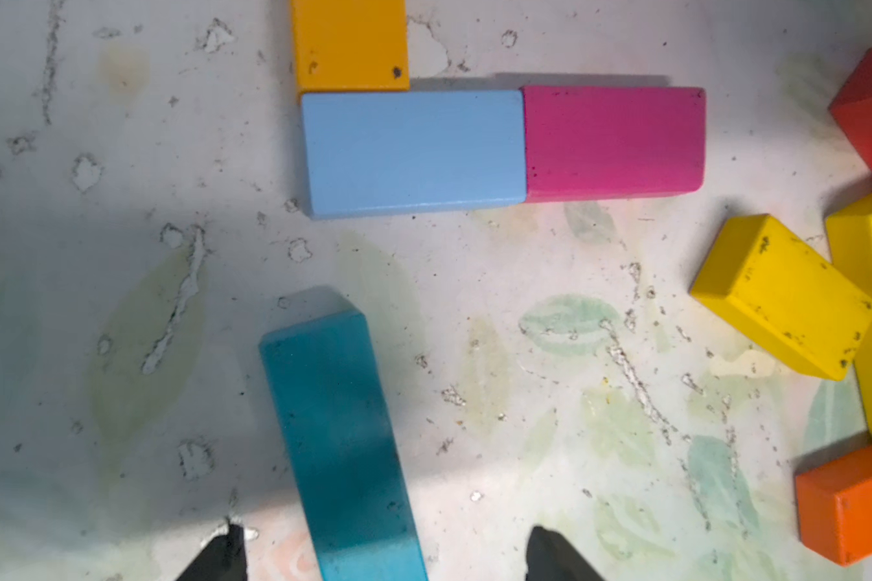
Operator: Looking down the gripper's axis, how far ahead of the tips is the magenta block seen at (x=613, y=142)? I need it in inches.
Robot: 2.5 inches
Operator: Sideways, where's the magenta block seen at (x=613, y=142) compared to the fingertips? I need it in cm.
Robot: right: 6.3 centimeters
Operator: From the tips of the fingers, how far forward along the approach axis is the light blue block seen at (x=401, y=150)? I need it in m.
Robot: 0.051 meters
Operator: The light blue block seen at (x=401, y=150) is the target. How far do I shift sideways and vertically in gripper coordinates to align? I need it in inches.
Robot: right: 0.1 inches, up: 2.6 inches
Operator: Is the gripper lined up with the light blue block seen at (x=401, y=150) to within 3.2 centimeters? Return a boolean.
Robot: false
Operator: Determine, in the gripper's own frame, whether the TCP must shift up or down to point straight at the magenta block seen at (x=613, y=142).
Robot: up
